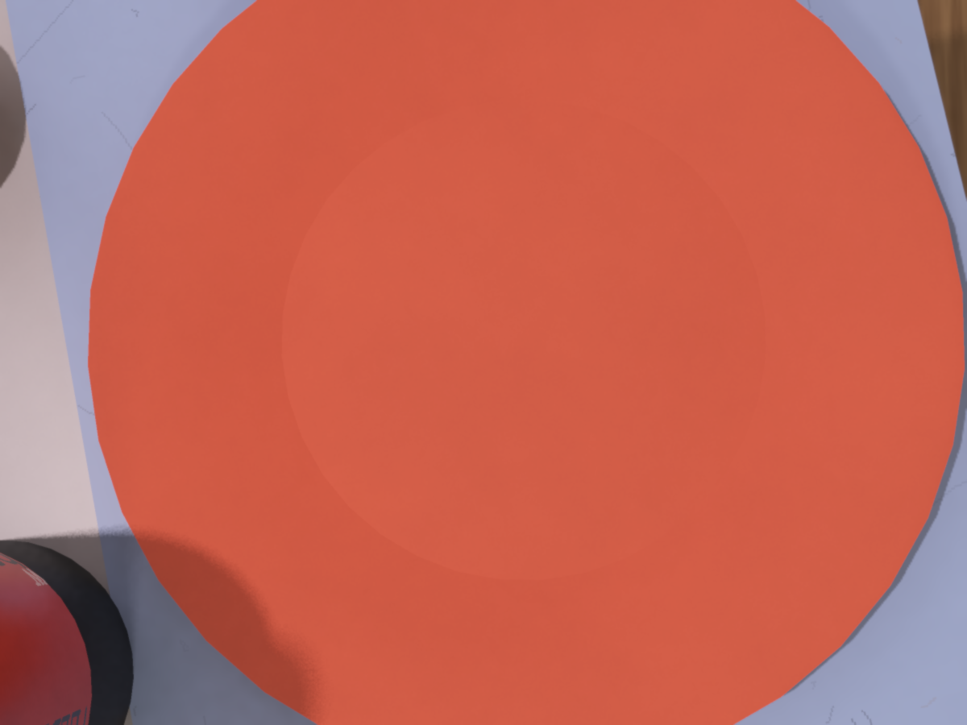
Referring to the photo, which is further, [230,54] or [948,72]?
[948,72]

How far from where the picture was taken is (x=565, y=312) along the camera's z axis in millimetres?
406

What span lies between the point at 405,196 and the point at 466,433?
7.0cm

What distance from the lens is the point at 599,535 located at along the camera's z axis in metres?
0.400

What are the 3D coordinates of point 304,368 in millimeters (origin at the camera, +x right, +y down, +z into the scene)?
(-51, 2, 407)

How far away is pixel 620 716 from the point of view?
1.254ft

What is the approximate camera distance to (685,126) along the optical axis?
40.9 centimetres

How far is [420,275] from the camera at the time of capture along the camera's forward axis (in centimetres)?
40.9

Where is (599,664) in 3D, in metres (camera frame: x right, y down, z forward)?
(0.031, 0.082, 0.388)

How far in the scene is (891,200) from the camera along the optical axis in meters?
0.394

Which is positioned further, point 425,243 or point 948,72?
point 948,72

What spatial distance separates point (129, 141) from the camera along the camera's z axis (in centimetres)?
41.9

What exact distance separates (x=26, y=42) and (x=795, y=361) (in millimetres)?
242

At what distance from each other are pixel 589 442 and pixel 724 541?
0.046 metres

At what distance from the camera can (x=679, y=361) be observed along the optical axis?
0.404 m

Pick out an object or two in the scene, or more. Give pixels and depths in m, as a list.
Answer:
- plate (526, 354): 0.406 m

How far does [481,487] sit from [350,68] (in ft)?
0.408
